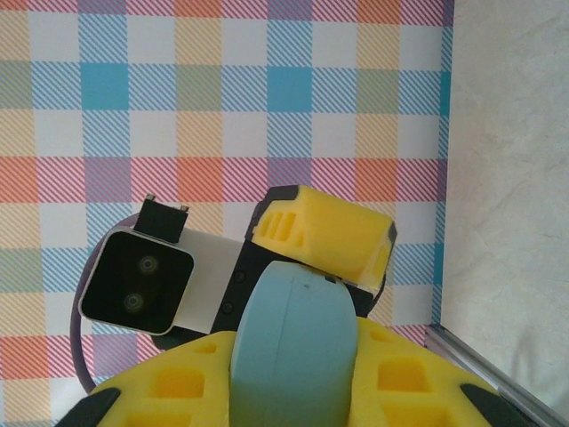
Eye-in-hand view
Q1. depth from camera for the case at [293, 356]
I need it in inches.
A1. Around 2.8 inches.

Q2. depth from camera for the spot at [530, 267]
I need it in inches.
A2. Around 18.0 inches.

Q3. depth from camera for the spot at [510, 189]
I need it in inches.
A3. Around 19.4 inches.

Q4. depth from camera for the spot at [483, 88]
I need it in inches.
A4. Around 21.7 inches.

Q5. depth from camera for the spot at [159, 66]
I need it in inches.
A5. Around 25.9 inches.

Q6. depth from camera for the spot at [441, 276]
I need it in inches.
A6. Around 28.9 inches.

